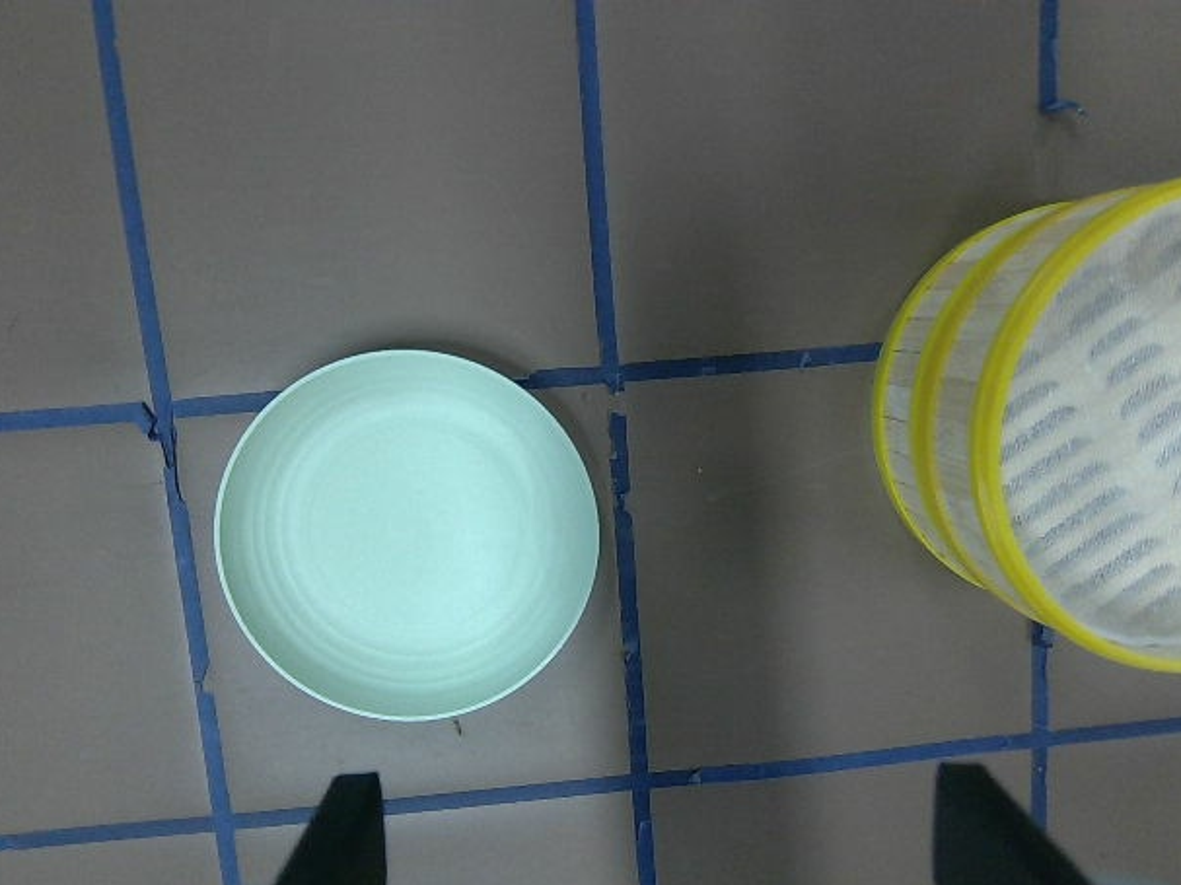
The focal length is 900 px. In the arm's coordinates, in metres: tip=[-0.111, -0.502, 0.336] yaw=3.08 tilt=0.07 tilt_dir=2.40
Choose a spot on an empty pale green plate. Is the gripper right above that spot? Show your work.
Empty pale green plate: at (407, 531)
Where the gripper would land: (573, 486)
Offset right in the image ~ -0.091 m
Offset up in the image ~ -0.026 m
Image right, in the arm's axes = (cos(yaw), sin(yaw)) = (cos(3.08), sin(3.08)) = (-0.998, 0.062)
Image up, in the arm's axes = (-sin(yaw), cos(yaw)) = (-0.062, -0.998)
Move = offset right * image right + offset up * image up = -0.091 * (-0.998, 0.062) + (-0.026) * (-0.062, -0.998) = (0.092, 0.020) m
Target = tip + move = (-0.111, -0.502) + (0.092, 0.020) = (-0.019, -0.482) m
Distance to move = sqrt(0.092**2 + 0.020**2) = 0.094 m
Lined up (within 0.02 m)? 0.094 >= 0.02, so no
